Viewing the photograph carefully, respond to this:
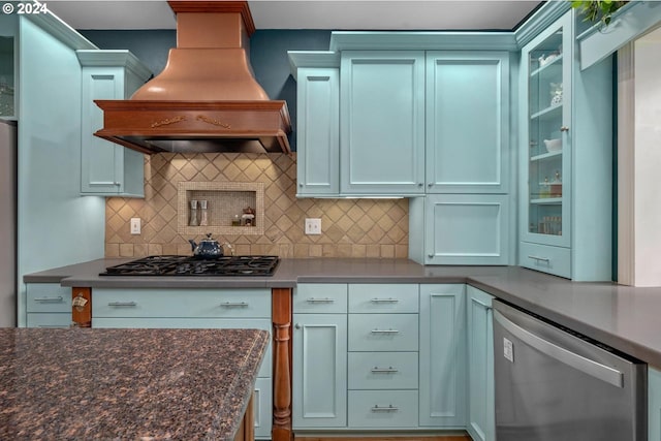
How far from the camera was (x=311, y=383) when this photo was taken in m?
2.08

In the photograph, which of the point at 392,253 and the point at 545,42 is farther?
the point at 392,253

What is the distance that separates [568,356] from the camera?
1.20 meters

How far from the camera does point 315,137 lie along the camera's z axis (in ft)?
8.00

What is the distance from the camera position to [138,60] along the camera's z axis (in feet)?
8.44

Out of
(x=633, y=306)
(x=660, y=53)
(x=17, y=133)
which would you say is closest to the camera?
(x=633, y=306)

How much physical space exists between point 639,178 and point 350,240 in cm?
160

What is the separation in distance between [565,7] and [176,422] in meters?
2.26

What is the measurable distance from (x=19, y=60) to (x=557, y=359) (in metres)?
2.68

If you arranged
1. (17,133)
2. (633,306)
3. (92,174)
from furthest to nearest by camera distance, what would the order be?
(92,174) → (17,133) → (633,306)

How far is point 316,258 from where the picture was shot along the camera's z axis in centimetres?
273

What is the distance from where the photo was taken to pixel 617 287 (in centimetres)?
171

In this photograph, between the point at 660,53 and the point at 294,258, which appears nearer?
the point at 660,53

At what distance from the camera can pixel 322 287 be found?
2074mm

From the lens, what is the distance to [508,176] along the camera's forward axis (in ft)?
7.77

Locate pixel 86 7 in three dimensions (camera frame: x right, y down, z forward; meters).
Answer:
(-1.51, -1.31, 2.50)

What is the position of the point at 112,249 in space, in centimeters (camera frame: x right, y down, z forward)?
(-149, 20, 276)

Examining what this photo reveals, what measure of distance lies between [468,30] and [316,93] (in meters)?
1.21

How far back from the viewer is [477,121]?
2.37m

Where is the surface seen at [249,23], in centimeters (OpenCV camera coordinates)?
(-49, -120, 246)

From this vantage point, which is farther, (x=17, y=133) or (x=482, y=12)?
(x=482, y=12)

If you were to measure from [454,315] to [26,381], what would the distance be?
1826 mm

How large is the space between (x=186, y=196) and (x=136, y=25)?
1188 millimetres
